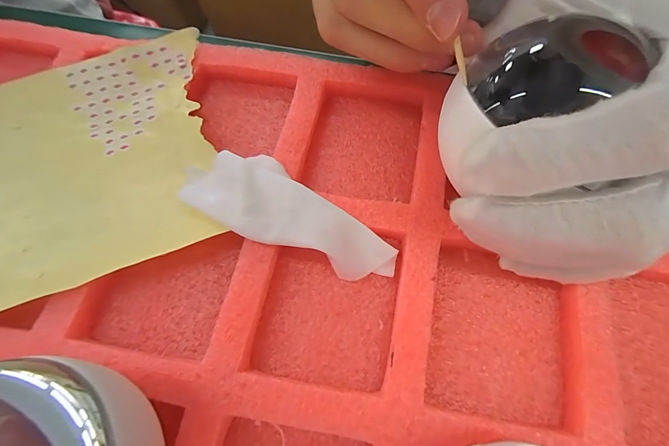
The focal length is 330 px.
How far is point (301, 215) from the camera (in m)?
0.13
